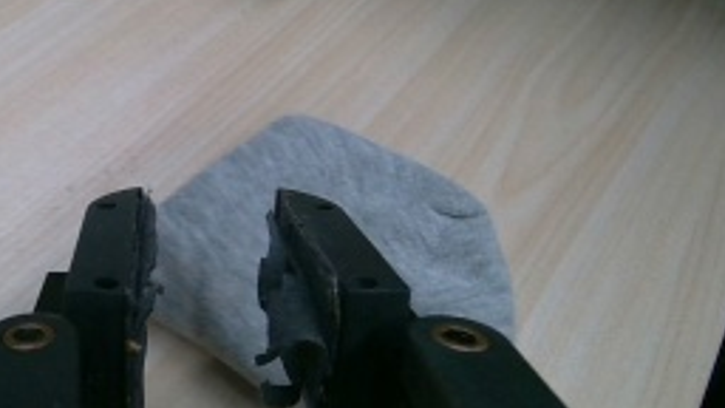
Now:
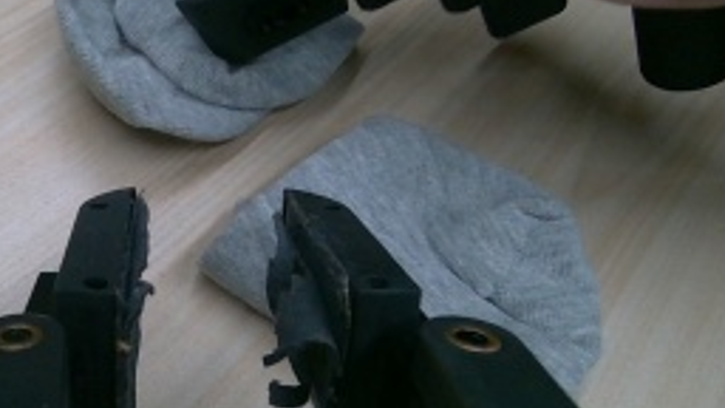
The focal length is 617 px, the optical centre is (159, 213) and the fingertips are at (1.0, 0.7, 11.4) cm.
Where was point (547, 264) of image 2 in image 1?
[460, 265]
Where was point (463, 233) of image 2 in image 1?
[374, 236]
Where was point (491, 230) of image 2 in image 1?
[403, 231]
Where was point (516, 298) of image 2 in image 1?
[427, 302]
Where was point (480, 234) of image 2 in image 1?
[392, 236]
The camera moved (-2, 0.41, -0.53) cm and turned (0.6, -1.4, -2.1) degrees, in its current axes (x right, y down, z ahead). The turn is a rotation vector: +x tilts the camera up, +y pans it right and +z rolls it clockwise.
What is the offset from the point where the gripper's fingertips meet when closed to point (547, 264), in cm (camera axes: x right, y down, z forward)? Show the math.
In image 1: (460, 265)
Lens distortion: small
With the camera's turn undone = (460, 265) rotated by (-0.6, 1.4, 2.1) degrees = (477, 284)
Shift in x = 477 − 547 = -70 px
Pixels from centre = 477 − 159 = 318 px
Depth = (focal length × move right − pixels from centre × move ahead) ÷ shift = (617 × (-2) − 318 × (-0.53)) ÷ (-70) = (-1234 − (-168.54)) ÷ (-70) = -1065.46 ÷ (-70) = 15.2 cm
Right of the camera = (x − centre x) × depth ÷ focal length = (547 − 159) × 15.2 ÷ 617 = 9.6 cm
Down from the camera = (y − centre y) × depth ÷ focal length = (264 − 213) × 15.2 ÷ 617 = 1.3 cm
From the fingertips = (right, down, depth) − fingertips = (9.6, 1.3, 15.2) − (1.0, 0.7, 11.4) = (8.6, 0.6, 3.8) cm
Between the fingers? no
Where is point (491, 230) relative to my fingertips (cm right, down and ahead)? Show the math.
In image 1: (403, 231)
Lens distortion: small
With the camera's turn undone = (403, 231) rotated by (-0.6, 1.4, 2.1) degrees = (420, 247)
Shift in x = 420 − 491 = -71 px
Pixels from centre = 420 − 159 = 261 px
Depth = (focal length × move right − pixels from centre × move ahead) ÷ shift = (617 × (-2) − 261 × (-0.53)) ÷ (-71) = (-1234 − (-138.33)) ÷ (-71) = -1095.67 ÷ (-71) = 15.4 cm
Right of the camera = (x − centre x) × depth ÷ focal length = (491 − 159) × 15.4 ÷ 617 = 8.3 cm
Down from the camera = (y − centre y) × depth ÷ focal length = (230 − 213) × 15.4 ÷ 617 = 0.4 cm
From the fingertips = (right, down, depth) − fingertips = (8.3, 0.4, 15.4) − (1.0, 0.7, 11.4) = (7.3, -0.3, 4.0) cm
Between the fingers? no
